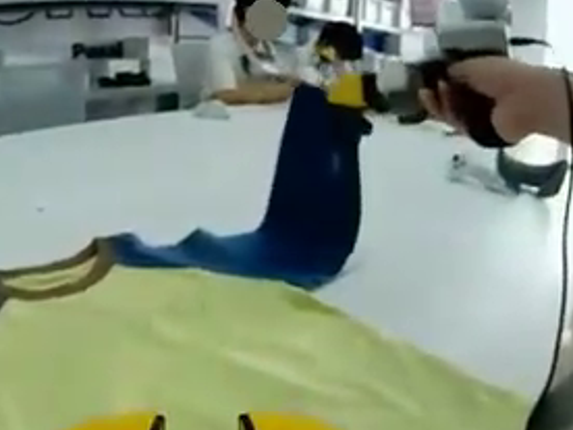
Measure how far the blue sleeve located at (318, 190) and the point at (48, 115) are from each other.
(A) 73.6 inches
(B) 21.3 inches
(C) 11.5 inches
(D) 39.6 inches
(A)
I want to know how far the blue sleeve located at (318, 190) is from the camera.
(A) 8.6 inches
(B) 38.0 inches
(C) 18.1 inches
(C)
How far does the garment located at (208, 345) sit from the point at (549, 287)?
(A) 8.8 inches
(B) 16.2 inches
(B)
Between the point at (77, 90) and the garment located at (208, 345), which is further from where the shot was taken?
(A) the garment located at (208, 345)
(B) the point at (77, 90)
(B)
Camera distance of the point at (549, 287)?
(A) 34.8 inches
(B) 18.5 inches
(B)
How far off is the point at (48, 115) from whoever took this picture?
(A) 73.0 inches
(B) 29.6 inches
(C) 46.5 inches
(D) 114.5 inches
(A)
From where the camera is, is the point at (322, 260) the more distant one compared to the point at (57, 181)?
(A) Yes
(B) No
(B)
